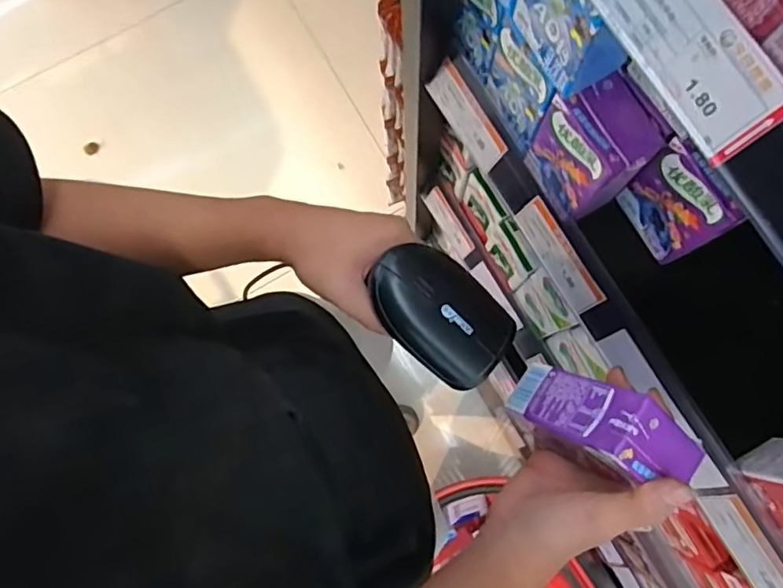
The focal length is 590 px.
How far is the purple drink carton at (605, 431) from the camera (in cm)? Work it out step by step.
Edges: (521, 376), (698, 469)
Real span ~ 12.7 cm
Apparent span = sqrt((698 - 521)**2 + (469 - 376)**2) = 200 px
Depth = focal length * real span / apparent span = 590 * 12.7 / 200 = 37.5 cm
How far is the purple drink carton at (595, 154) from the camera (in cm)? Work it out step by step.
Edges: (537, 183), (642, 102)
Real span ~ 9.2 cm
Apparent span = sqrt((642 - 537)**2 + (183 - 102)**2) = 133 px
Depth = focal length * real span / apparent span = 590 * 9.2 / 133 = 40.8 cm
